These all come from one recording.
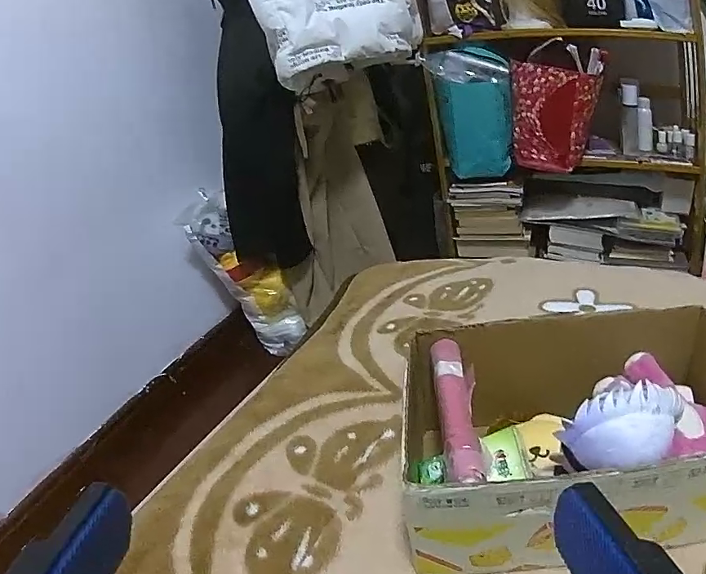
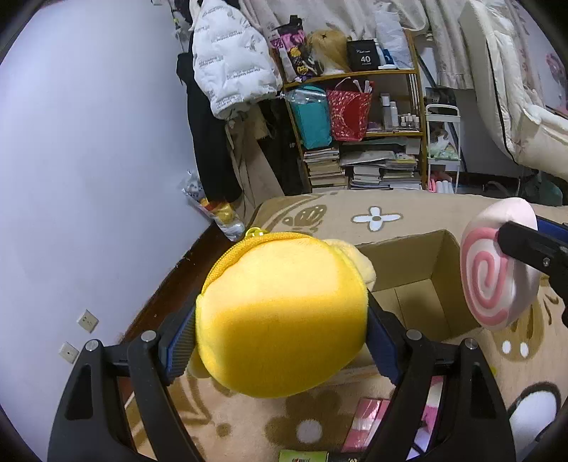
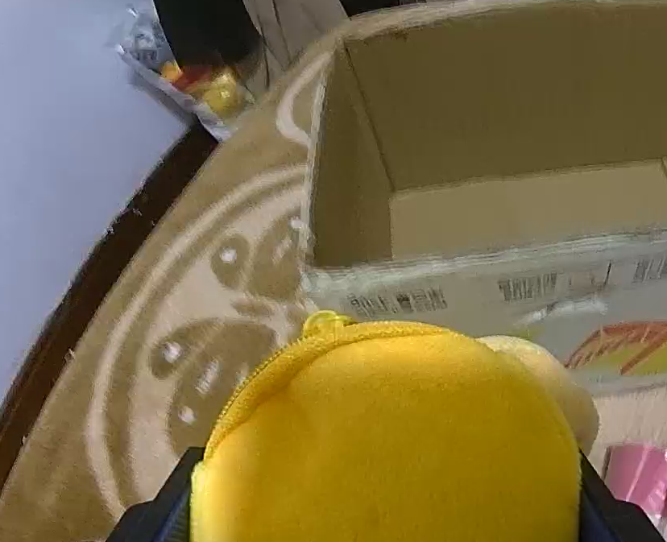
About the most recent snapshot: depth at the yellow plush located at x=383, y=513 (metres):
0.078
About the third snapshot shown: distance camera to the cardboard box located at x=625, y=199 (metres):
0.242
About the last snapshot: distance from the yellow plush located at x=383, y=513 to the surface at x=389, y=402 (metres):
0.020
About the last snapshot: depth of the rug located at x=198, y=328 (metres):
0.301
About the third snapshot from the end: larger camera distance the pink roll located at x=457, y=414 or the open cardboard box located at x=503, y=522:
pink roll
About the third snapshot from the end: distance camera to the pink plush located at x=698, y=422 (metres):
0.264
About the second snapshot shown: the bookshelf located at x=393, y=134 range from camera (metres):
0.915
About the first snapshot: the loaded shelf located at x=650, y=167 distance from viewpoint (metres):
1.045
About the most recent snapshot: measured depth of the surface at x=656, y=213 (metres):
0.229
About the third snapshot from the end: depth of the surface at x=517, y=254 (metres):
1.285
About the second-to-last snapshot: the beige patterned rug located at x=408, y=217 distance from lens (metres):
0.435
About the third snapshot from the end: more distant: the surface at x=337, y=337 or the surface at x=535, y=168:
surface at x=535, y=168
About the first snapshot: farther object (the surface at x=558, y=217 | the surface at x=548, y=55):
surface at x=558, y=217
